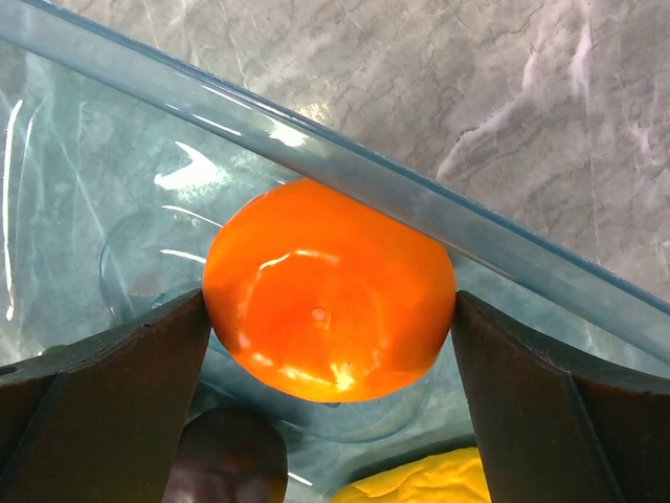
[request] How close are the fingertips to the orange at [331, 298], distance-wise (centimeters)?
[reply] 3.3 cm
